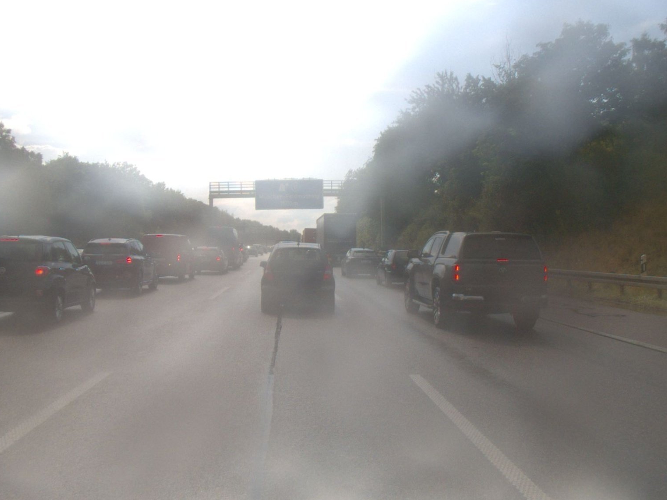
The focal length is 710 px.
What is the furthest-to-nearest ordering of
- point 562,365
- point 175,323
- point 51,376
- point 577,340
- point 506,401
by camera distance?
point 175,323
point 577,340
point 562,365
point 51,376
point 506,401

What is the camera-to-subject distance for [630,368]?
9.29 metres

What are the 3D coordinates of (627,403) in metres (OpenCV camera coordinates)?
(2.89, 1.44, 7.13)

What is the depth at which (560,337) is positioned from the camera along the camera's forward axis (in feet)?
41.0

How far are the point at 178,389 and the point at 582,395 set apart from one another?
13.9 ft

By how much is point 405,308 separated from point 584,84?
92.8 feet

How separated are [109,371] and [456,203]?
59.6 metres

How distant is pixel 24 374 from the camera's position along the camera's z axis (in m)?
8.37

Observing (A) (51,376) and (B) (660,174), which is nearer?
(A) (51,376)

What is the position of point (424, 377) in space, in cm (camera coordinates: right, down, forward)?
(107, 143, 846)

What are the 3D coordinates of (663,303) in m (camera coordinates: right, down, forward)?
(8.34, 1.30, 18.39)

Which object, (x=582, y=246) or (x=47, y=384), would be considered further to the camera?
(x=582, y=246)

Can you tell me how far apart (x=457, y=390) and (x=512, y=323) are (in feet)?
18.2

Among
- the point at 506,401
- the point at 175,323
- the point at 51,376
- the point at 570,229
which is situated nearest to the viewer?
the point at 506,401

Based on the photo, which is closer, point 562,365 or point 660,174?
point 562,365

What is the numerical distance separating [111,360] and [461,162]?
5165cm

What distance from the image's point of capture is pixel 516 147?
39.8 m

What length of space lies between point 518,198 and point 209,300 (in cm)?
2874

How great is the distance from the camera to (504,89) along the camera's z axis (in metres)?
42.3

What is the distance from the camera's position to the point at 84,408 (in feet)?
21.7

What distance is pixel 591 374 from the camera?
8.75m

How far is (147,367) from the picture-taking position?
8.89m

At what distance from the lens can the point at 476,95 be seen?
57.3 meters
